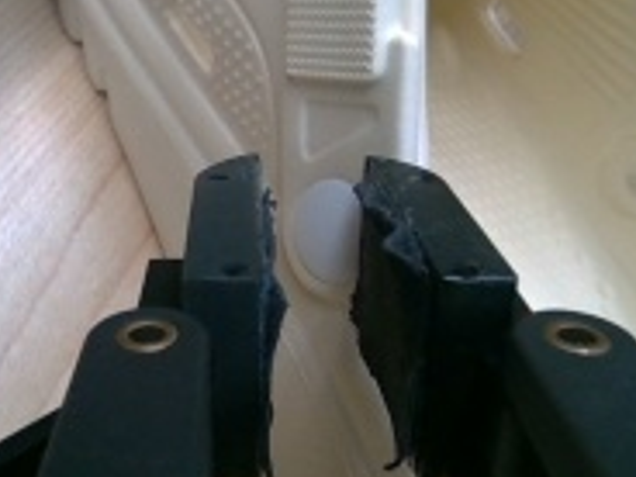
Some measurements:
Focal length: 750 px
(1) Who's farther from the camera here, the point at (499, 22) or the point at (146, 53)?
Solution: point at (499, 22)
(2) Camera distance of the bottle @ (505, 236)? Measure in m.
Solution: not in the image
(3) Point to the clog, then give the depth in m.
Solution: (544, 57), 0.177m
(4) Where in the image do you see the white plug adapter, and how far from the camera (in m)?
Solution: not in the image
